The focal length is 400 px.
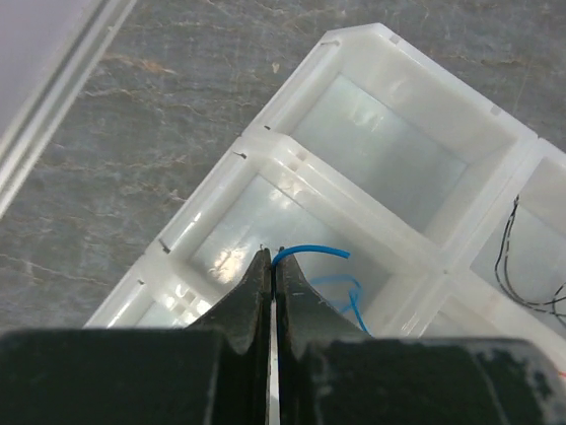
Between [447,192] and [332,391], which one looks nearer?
[332,391]

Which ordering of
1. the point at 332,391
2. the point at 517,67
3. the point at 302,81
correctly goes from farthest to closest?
the point at 517,67
the point at 302,81
the point at 332,391

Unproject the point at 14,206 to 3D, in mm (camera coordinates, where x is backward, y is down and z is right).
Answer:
(-341, -5, -234)

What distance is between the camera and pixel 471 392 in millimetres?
31

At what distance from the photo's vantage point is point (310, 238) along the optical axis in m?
0.34

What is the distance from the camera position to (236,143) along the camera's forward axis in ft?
1.03

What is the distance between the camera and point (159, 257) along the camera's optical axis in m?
0.29

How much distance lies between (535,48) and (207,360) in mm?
454

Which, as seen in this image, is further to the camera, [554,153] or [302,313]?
[554,153]

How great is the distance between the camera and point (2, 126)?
1.186ft

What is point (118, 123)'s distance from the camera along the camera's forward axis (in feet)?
1.16

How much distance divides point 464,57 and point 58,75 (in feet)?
1.25

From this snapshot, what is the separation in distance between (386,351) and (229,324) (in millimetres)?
54

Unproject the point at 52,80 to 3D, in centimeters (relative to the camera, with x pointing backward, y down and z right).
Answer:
(-36.5, -12.3, -21.5)

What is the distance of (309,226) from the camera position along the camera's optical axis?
34.0 cm

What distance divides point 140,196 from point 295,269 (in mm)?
257

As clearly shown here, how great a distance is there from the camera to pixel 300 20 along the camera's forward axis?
0.37 metres

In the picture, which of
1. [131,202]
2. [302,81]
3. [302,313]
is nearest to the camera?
[302,313]

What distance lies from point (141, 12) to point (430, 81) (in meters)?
0.27

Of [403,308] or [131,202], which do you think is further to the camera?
[131,202]

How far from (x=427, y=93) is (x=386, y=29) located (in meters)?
0.06

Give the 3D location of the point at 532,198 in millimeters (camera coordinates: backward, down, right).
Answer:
(-325, -12, 205)

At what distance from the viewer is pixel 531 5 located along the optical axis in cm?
38.2
